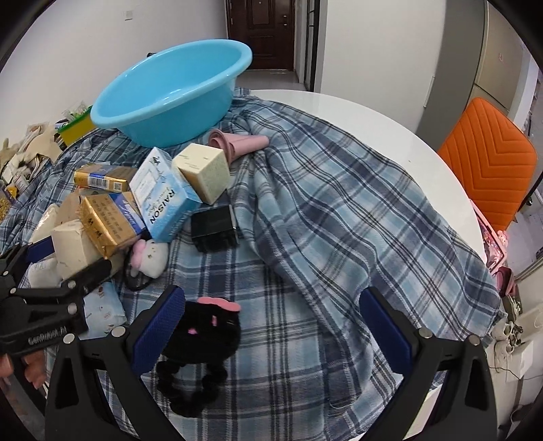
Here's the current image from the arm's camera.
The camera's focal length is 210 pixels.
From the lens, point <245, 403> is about 11.6cm away.
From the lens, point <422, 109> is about 120.0cm away.
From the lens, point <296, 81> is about 262.1cm away.
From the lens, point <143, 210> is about 17.7cm away.
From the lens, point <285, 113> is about 30.2cm away.
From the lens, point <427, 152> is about 31.6cm away.
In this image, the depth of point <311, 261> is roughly 18.7cm.
